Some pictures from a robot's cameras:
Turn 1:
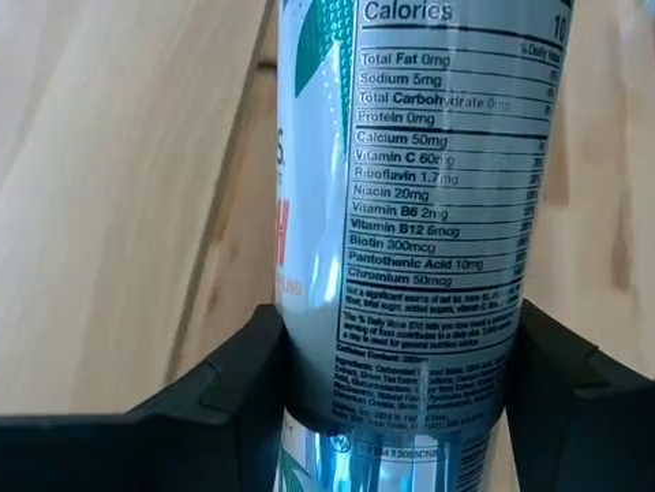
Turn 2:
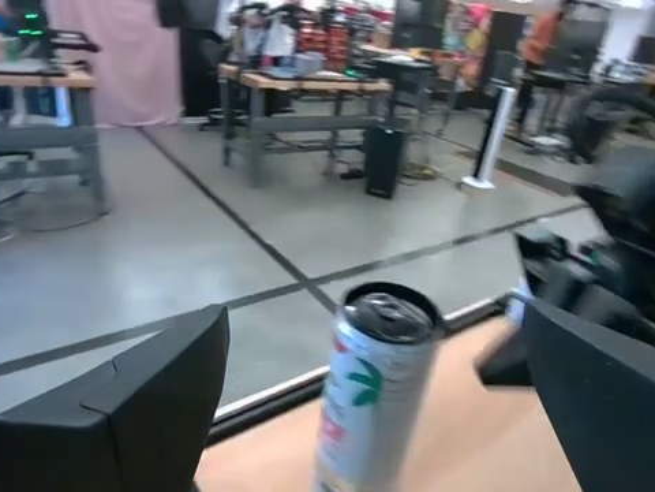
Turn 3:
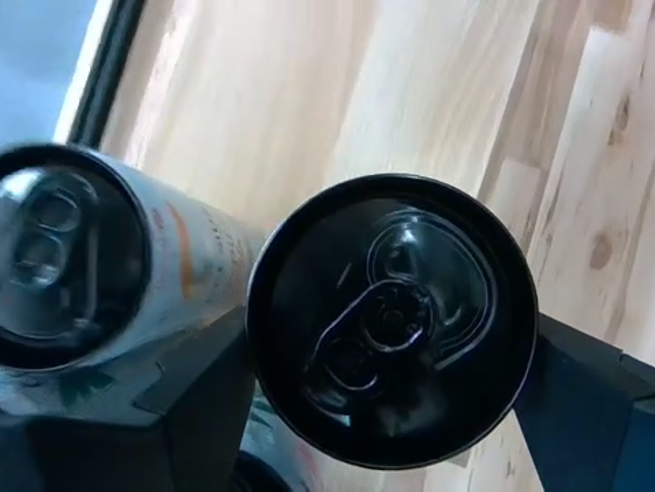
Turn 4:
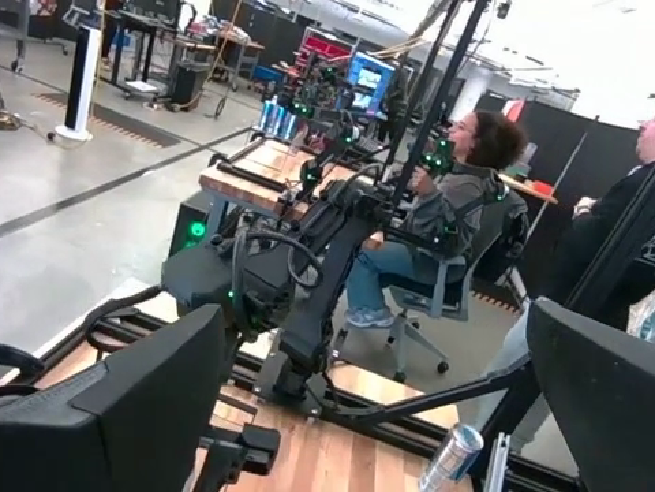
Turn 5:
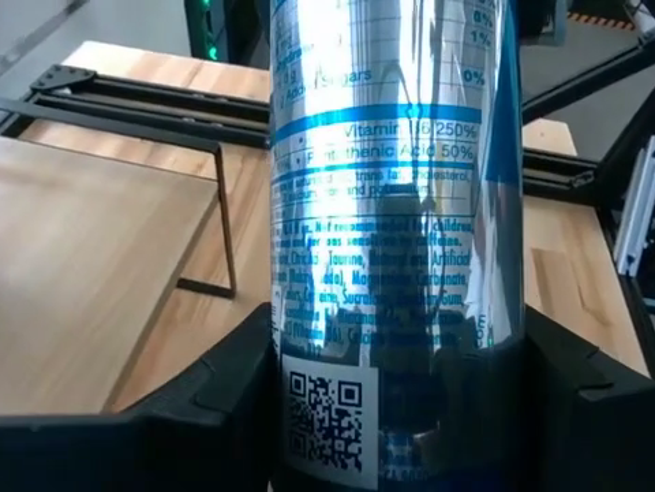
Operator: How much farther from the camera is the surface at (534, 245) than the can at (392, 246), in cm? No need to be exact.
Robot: 44 cm.
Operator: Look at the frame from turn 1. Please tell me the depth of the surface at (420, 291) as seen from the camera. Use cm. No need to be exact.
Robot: 8 cm.
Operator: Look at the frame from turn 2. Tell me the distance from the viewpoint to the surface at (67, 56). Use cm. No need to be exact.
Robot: 262 cm.
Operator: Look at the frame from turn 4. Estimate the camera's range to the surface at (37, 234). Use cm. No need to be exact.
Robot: 249 cm.
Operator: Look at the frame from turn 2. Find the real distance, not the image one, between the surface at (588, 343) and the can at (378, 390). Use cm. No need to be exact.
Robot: 16 cm.
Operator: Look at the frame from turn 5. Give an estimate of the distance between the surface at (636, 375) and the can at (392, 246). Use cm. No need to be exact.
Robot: 4 cm.
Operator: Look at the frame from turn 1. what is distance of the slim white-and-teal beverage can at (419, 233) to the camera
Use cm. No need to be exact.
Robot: 8 cm.
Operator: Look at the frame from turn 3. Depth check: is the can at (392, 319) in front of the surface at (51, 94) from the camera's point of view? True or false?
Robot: True.
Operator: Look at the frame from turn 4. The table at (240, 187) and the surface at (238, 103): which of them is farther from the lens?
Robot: The surface at (238, 103).
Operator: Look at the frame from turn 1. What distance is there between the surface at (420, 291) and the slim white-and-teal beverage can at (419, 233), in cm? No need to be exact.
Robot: 1 cm.
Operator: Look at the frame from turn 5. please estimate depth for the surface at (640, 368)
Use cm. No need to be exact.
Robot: 42 cm.
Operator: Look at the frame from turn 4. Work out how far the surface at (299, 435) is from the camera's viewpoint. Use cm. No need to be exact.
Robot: 75 cm.
